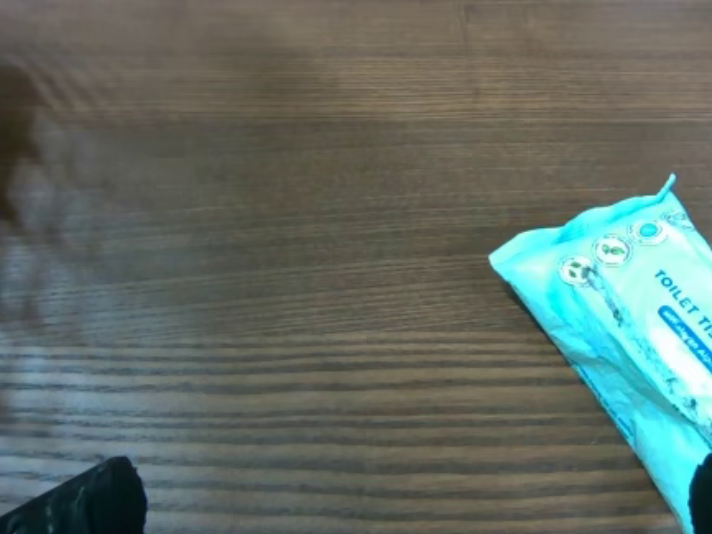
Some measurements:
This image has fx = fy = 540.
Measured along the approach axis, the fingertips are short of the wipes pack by 75 millimeters.
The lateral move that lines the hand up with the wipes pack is 91 millimeters to the right.
